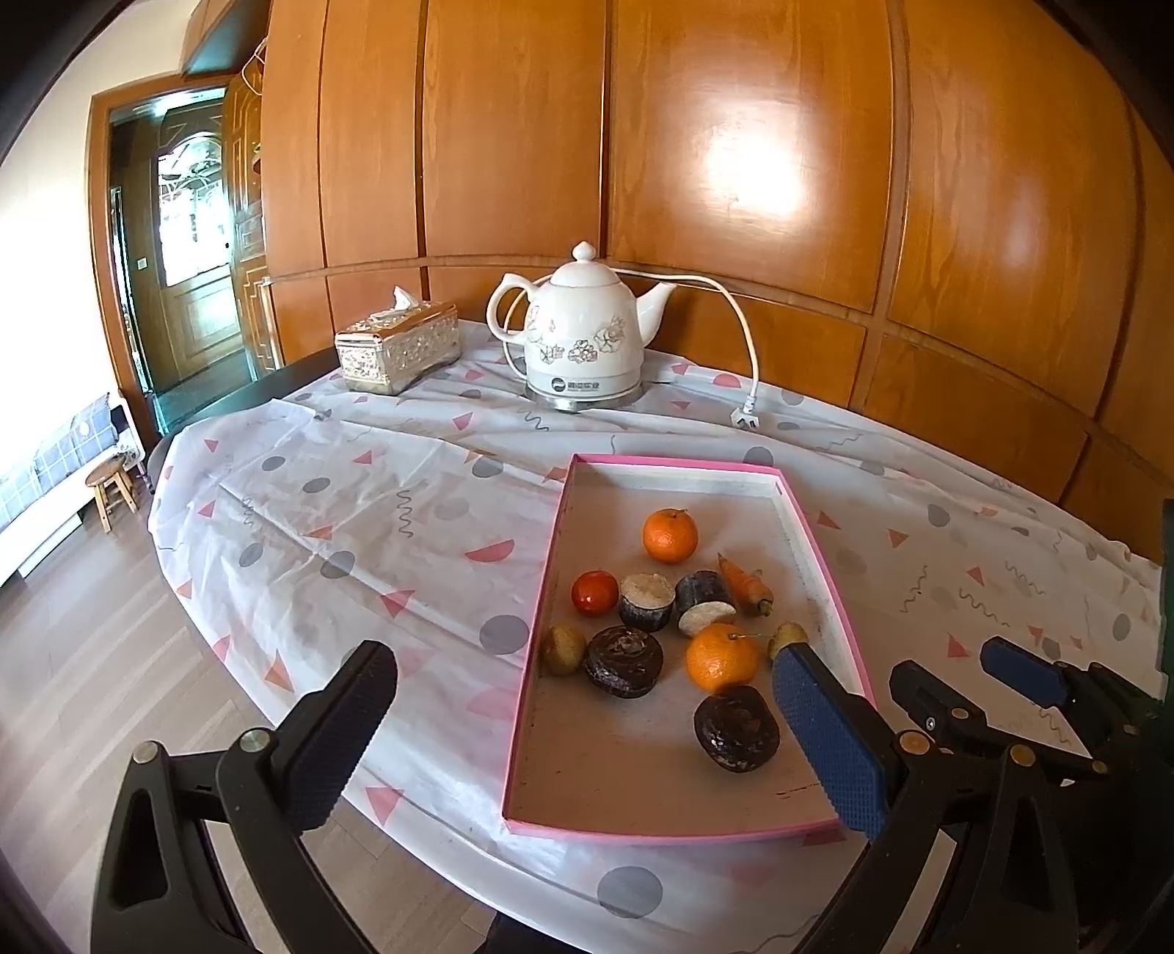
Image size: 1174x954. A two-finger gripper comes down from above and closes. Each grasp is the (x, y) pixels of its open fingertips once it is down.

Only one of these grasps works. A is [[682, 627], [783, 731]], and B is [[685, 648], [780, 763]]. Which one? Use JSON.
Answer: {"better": "B", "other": "slips"}

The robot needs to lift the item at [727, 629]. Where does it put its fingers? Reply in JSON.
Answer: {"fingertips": [[669, 709], [778, 705]]}

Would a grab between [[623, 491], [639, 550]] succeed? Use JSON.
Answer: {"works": false, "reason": "finger_hits_object"}

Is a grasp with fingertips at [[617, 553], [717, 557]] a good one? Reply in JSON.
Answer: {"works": true}

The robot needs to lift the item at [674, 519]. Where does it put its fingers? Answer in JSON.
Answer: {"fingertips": [[610, 556], [721, 547]]}

